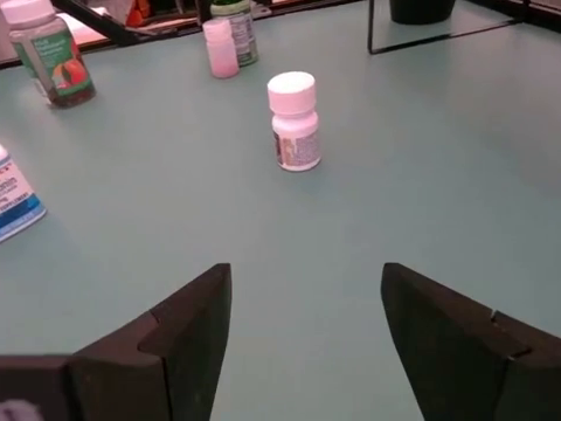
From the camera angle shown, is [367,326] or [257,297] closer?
[367,326]

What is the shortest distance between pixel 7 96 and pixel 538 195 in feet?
2.031

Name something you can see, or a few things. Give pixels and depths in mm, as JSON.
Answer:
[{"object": "small white bottle", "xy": [292, 121], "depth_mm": 272}]

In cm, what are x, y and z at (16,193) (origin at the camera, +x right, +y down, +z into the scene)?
(-19.5, -1.2, 27.1)

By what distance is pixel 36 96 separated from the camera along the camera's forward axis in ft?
1.621

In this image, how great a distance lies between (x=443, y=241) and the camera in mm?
228

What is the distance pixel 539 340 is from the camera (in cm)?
6.3

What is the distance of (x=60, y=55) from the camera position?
42.6cm

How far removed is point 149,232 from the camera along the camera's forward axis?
0.870ft

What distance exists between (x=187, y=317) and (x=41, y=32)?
1.546ft

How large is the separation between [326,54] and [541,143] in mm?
275

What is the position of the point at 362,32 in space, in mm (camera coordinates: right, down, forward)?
(113, -245, 523)

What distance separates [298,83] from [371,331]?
16.9cm

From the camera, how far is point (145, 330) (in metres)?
0.065

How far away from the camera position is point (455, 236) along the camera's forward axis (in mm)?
231

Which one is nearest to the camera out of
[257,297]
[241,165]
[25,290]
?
[257,297]

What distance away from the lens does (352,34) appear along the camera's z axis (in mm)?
523

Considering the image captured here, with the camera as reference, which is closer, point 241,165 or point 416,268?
point 416,268
